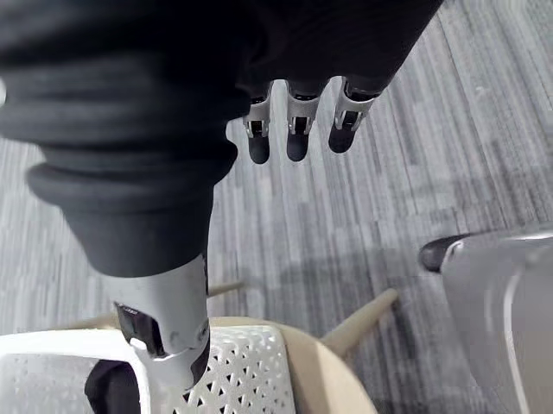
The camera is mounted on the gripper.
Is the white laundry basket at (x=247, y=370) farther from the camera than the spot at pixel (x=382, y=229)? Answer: Nope.
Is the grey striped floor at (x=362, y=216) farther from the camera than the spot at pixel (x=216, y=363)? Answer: Yep.
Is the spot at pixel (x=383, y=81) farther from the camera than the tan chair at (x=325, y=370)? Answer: Nope.
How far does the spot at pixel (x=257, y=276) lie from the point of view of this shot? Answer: Around 71.3 centimetres.
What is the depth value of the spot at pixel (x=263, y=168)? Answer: Around 76.7 centimetres.
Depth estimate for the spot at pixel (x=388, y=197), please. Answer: Around 58.1 centimetres.
